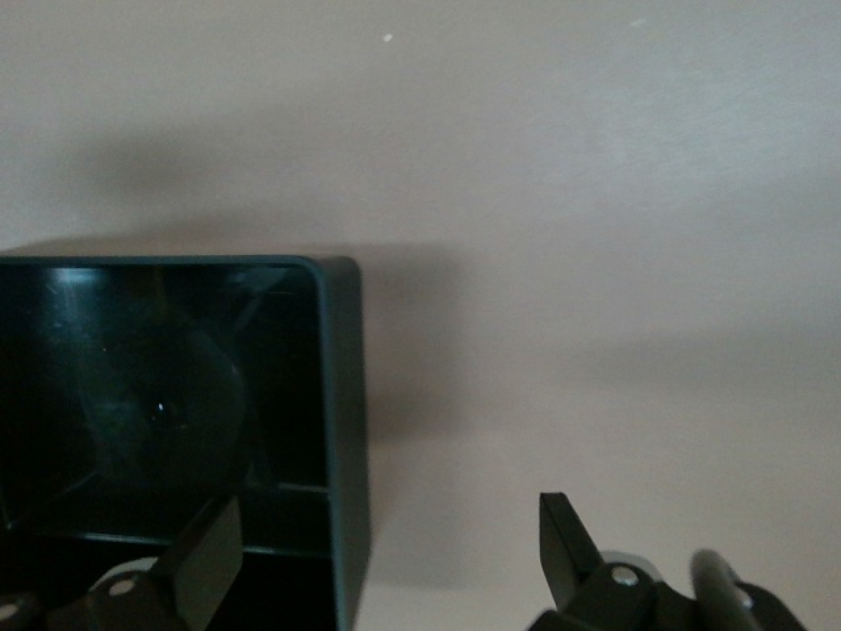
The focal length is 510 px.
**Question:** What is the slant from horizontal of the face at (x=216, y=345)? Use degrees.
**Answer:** 1 deg

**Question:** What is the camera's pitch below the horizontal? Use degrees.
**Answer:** 76 deg

